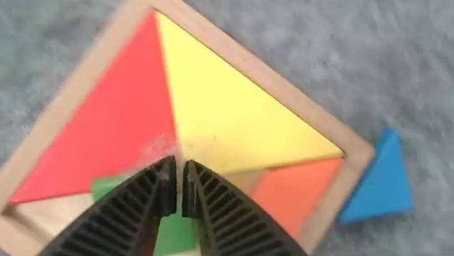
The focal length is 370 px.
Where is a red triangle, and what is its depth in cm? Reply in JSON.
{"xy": [111, 126], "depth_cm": 15.2}
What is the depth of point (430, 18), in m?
0.182
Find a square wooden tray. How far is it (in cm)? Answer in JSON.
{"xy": [66, 98], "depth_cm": 15.1}
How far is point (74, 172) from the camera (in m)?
0.149
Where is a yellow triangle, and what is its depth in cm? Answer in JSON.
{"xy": [236, 110], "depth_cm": 15.8}
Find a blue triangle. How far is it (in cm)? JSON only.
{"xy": [381, 179], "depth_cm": 16.5}
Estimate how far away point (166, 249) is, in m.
0.145
